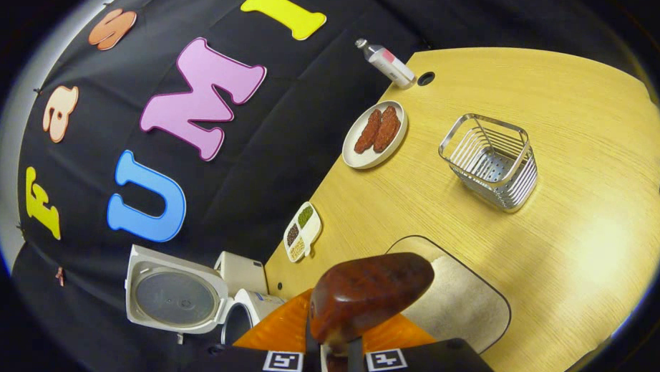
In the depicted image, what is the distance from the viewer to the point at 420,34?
665mm

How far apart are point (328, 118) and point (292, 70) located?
0.691ft

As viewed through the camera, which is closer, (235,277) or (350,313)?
(350,313)

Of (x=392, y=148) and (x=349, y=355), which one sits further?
(x=392, y=148)

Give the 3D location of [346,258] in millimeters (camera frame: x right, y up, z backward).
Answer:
(34, -165, -440)

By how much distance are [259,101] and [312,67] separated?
0.671 feet

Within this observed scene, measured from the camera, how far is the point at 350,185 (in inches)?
21.79

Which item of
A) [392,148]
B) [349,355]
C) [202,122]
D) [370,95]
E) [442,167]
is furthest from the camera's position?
[370,95]

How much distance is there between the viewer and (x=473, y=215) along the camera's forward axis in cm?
26.7

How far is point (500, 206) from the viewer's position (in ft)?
0.752

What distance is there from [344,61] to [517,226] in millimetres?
706

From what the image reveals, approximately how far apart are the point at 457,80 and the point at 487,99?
0.373 feet

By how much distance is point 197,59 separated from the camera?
1.627ft

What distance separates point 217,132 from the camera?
1.972 ft

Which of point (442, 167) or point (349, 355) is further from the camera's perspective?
point (442, 167)

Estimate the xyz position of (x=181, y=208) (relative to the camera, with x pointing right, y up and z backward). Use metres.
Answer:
(-0.482, -0.082, -0.627)

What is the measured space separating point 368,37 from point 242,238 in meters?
0.923

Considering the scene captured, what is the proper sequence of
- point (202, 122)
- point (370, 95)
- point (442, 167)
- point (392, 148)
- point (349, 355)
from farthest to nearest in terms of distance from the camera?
point (370, 95) → point (202, 122) → point (392, 148) → point (442, 167) → point (349, 355)

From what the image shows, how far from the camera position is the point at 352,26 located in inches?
23.83

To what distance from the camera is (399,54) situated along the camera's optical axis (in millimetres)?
692

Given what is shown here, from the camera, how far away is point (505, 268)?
19.2cm

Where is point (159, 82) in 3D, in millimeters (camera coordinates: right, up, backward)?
(-514, 358, -474)

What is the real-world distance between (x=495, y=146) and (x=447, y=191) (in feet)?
0.362
